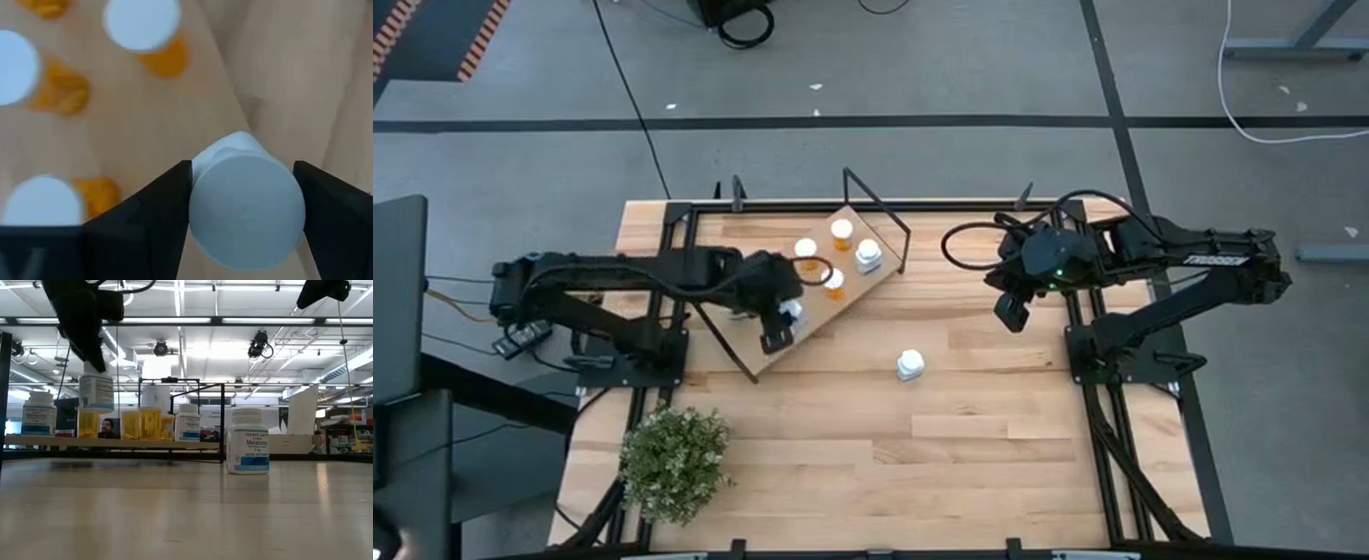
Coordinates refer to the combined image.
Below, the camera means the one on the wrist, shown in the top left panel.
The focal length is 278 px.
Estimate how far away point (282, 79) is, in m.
0.270
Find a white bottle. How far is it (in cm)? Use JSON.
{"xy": [245, 203], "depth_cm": 8.7}
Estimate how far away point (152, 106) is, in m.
0.227
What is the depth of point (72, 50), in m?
0.235
